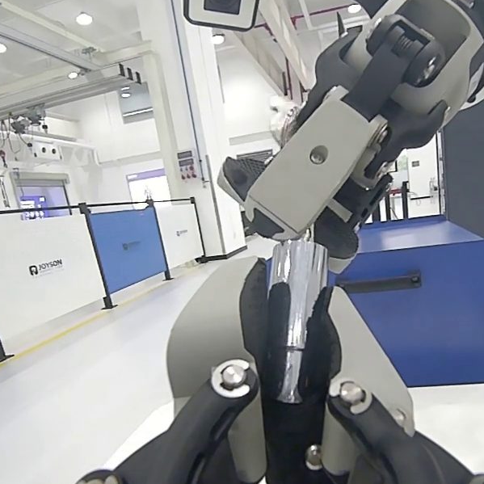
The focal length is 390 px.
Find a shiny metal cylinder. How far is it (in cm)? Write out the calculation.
Location: (300, 263)
Endpoints: (298, 239), (298, 402)
Size in the image = 402 - 239 = 163 px
Physical size ~ 5.1 cm
Distance from the camera = focal length * physical size / size in the image = 390 * 5.1 / 163 = 12.2 cm
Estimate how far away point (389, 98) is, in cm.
13.0
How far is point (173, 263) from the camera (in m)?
5.860
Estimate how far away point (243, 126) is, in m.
7.884
